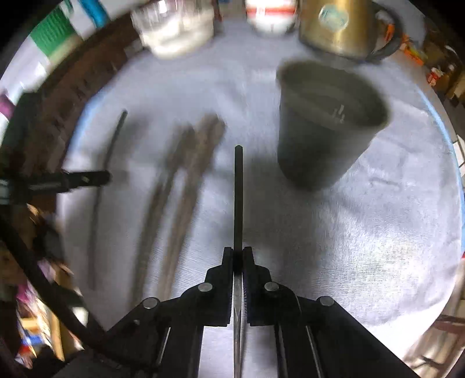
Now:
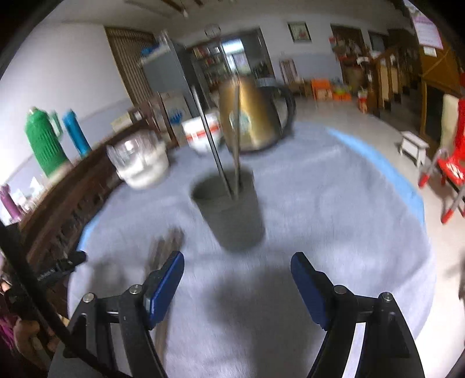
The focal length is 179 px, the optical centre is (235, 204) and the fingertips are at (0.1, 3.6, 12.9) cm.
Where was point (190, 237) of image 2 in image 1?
[233, 135]
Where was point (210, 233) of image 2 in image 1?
[267, 139]
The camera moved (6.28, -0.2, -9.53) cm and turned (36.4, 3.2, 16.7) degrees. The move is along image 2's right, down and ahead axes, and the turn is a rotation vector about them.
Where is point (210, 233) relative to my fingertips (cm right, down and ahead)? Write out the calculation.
In image 1: (267, 139)
Lens distortion: small
With the camera's turn undone = (267, 139) rotated by (-36.4, -3.2, -16.7) degrees = (253, 250)
Parallax in x = 253 − 210 = 43 px
Pixels from centre = 253 − 235 = 18 px
Depth = (focal length × move right − pixels from centre × move ahead) / parallax = (179 × 6.28 − 18 × (-9.53)) / 43 = (1124.12 − (-171.54)) / 43 = 1295.66 / 43 = 30.1 cm
Right of the camera = (x − centre x) × depth / focal length = (210 − 235) × 30.1 / 179 = -4.2 cm
Down from the camera = (y − centre y) × depth / focal length = (233 − 204) × 30.1 / 179 = 4.9 cm
Offset = (right, down, depth) − fingertips = (-4.2, 4.9, 30.1) − (0.1, 3.6, 12.9) = (-4.3, 1.3, 17.2) cm
Between the fingers? no
